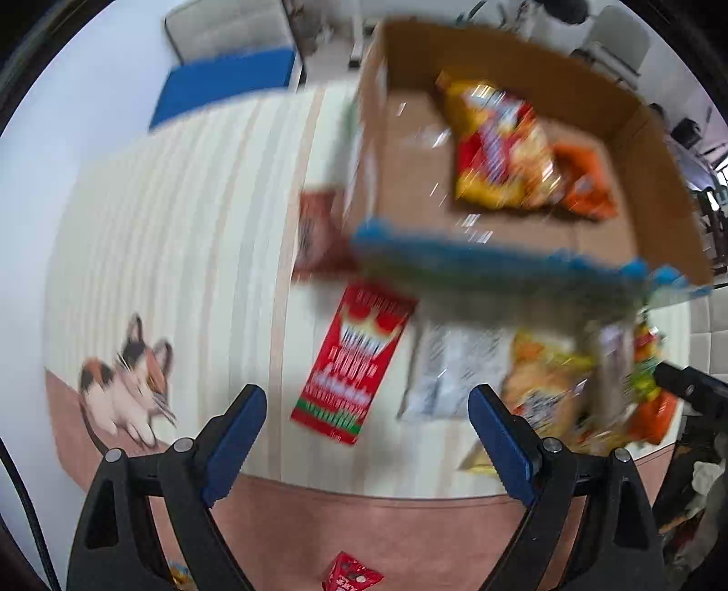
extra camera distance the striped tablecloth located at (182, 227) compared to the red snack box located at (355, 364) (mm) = 36
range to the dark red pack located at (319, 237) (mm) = 241
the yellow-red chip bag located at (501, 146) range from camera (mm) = 192
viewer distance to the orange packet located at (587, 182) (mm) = 181
